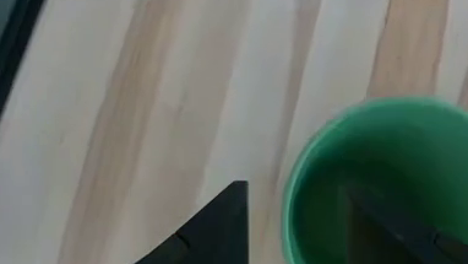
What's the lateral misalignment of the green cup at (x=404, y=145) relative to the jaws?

Close to 5.1cm right.

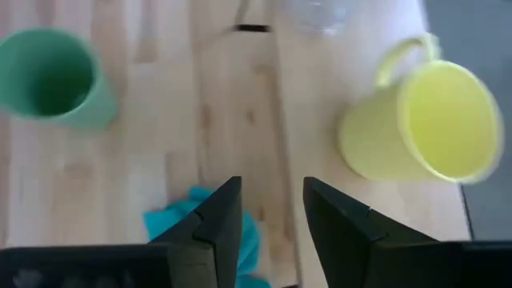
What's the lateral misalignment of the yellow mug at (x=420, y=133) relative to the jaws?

Close to 13.4cm right.

